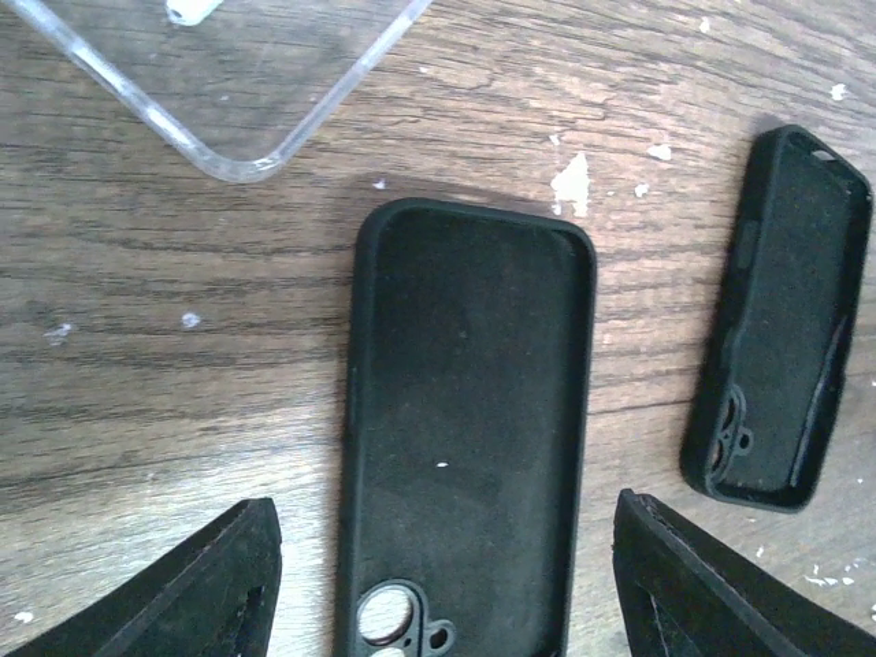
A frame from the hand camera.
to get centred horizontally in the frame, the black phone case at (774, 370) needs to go left.
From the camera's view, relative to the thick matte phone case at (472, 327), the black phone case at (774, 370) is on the right.
